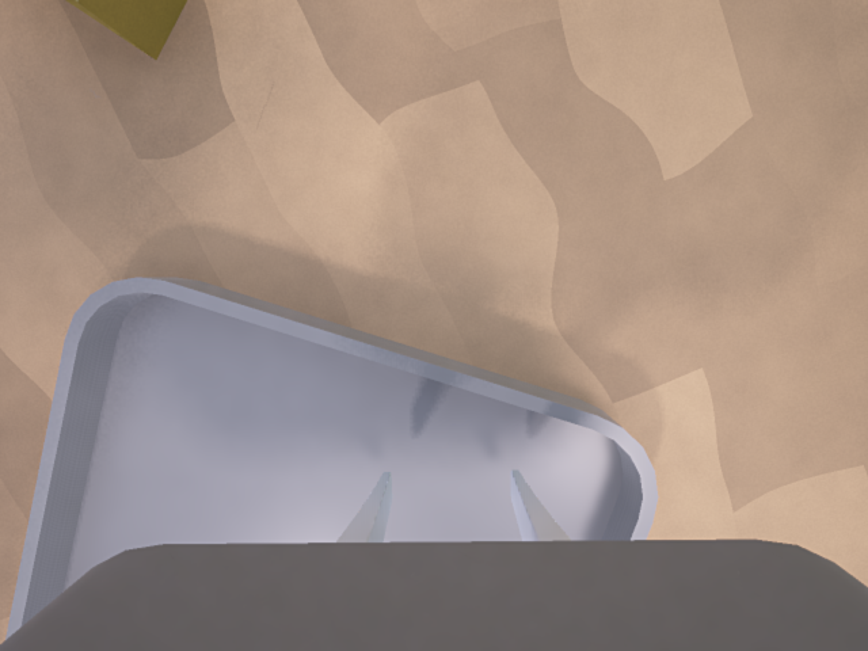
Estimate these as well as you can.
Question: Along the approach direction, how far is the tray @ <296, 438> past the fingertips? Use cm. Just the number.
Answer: 1.8

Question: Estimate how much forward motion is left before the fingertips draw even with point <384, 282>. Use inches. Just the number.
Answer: 0.9

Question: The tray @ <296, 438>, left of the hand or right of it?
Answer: left

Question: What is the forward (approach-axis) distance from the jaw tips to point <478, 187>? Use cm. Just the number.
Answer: 2.2

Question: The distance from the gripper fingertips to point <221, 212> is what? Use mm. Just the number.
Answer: 139

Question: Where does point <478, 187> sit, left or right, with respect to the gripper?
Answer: right

